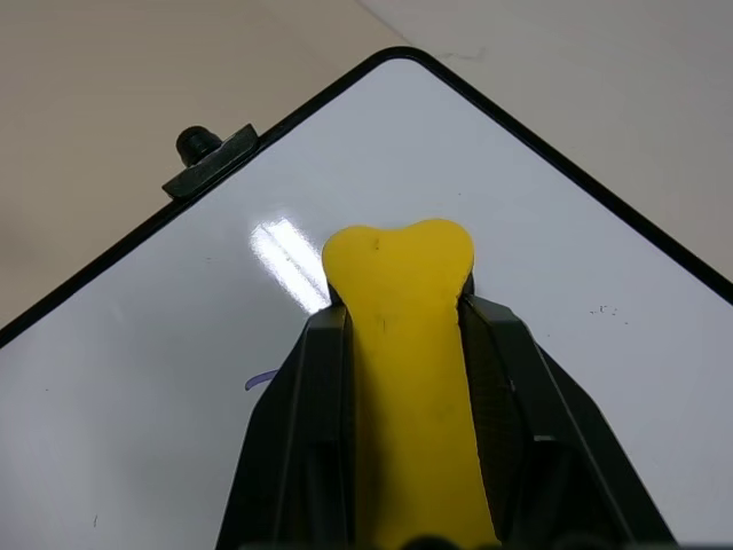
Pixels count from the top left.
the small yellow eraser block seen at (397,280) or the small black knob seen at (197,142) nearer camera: the small yellow eraser block
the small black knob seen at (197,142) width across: 0.012 meters
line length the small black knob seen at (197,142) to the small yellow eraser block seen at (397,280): 0.076 meters
